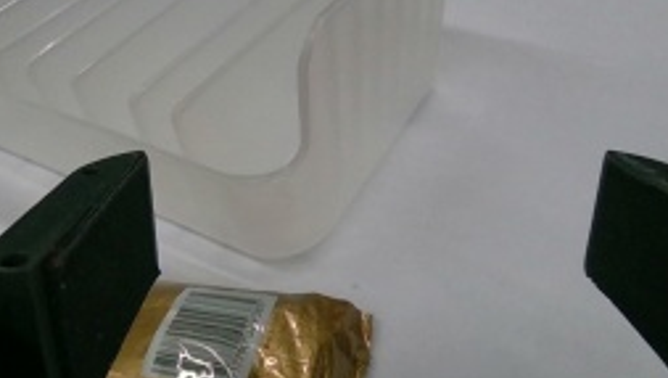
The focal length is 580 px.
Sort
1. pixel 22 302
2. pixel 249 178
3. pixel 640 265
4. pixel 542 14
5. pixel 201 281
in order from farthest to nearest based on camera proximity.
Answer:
pixel 542 14 > pixel 201 281 > pixel 249 178 > pixel 640 265 > pixel 22 302

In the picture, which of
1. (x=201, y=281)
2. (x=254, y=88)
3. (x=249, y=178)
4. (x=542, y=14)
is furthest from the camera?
(x=542, y=14)

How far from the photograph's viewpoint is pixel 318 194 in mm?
184

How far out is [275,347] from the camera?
0.161 meters

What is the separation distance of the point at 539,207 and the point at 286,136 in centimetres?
10.7

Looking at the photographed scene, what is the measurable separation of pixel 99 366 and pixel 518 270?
150mm

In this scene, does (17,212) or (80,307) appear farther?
(17,212)

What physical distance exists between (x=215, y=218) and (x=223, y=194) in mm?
19

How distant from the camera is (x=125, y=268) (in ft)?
0.279

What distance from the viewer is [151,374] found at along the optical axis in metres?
0.157

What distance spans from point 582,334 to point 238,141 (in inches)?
5.60

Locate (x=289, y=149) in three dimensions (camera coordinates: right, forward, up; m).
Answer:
(-0.020, 0.250, 0.017)

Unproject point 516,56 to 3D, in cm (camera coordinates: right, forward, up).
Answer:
(8.8, 27.5, 6.4)

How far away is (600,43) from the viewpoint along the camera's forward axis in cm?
27.5

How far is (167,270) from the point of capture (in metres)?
0.211

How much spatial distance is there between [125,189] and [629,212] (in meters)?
0.076

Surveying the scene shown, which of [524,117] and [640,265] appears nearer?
[640,265]

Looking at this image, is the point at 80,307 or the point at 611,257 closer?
the point at 80,307

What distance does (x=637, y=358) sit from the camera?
0.559 feet

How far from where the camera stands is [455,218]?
0.213 meters

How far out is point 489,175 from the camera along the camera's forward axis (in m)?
0.225

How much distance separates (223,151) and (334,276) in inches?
2.70

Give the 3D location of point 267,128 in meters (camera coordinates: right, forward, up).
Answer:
(-0.028, 0.243, 0.026)
